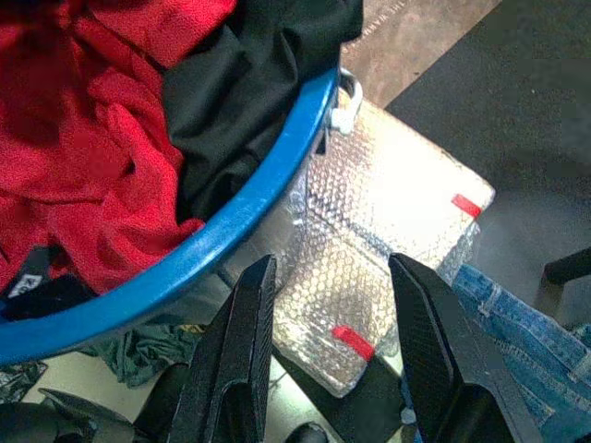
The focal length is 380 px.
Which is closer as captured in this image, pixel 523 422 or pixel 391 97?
pixel 523 422

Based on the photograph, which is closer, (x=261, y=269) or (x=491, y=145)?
(x=261, y=269)

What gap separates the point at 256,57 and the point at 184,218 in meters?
0.082

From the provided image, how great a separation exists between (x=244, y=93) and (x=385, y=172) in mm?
343

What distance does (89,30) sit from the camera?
204 mm

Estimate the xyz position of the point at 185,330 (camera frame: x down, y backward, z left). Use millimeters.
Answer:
(187, -610, 185)

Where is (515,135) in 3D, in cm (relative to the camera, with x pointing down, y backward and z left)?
(-16.0, -72.3, -42.7)

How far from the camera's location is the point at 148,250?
16.6cm

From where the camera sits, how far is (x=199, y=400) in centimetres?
6.6

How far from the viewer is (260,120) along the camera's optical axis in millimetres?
158

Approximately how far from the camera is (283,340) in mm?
442

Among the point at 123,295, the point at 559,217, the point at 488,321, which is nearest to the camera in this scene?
the point at 123,295

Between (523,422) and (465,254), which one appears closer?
(523,422)

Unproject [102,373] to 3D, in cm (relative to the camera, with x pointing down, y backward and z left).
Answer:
(26.8, -63.3, 33.4)

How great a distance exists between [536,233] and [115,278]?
0.692 m

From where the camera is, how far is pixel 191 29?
17.6cm

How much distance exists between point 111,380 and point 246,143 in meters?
0.640

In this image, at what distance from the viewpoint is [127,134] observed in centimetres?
18.4

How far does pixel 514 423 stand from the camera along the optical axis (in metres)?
0.062

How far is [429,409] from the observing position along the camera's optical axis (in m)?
0.079

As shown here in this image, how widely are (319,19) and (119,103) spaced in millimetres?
115

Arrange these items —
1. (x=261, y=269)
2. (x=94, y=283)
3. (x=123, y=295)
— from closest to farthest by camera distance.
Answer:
(x=261, y=269) < (x=123, y=295) < (x=94, y=283)

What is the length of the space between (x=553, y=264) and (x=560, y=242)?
0.069m
